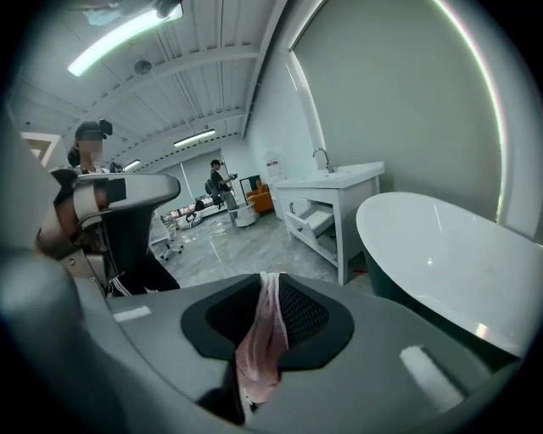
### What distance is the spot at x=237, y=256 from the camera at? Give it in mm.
1654 mm

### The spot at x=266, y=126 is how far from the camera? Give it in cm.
234.4 cm

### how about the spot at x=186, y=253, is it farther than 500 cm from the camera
no

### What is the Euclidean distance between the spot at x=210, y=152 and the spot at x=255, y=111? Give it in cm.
269.1 cm

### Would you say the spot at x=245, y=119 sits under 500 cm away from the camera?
yes

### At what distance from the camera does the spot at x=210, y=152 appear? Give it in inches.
172.9 in

